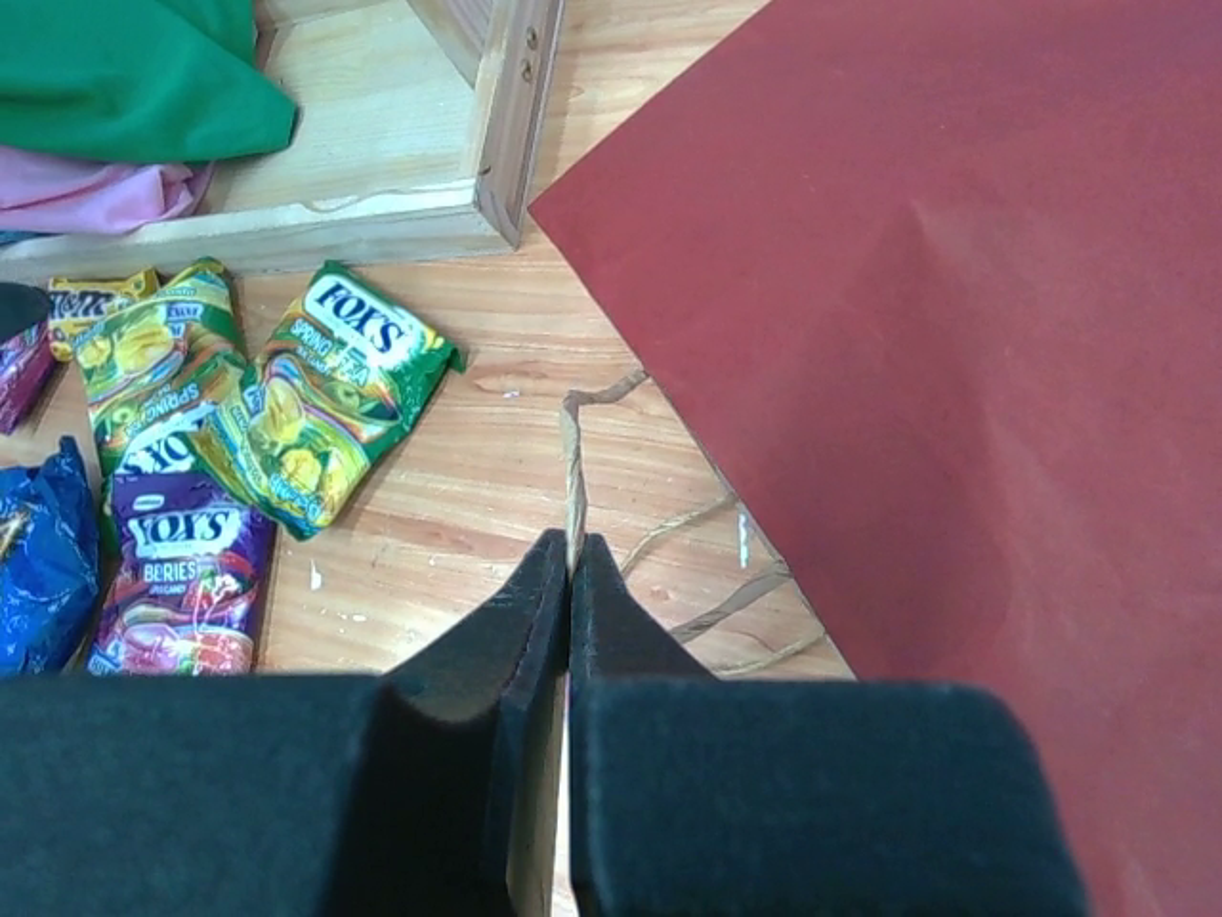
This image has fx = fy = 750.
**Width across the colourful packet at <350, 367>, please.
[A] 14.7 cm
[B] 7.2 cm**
[A]

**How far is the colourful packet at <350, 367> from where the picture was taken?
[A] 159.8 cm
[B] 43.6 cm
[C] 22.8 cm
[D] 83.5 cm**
[B]

